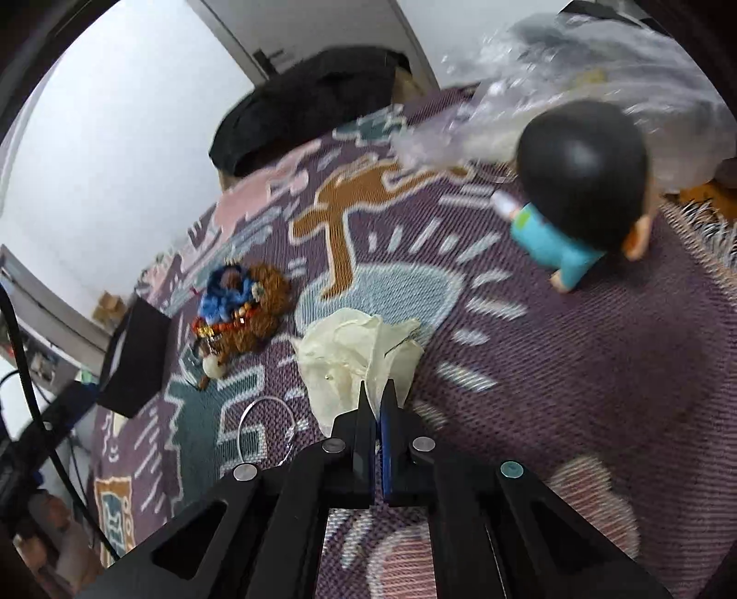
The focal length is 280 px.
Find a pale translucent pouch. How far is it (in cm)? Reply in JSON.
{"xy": [359, 355], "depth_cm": 13.3}
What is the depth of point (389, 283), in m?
0.171
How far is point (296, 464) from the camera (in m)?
0.070
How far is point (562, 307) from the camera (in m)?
0.114
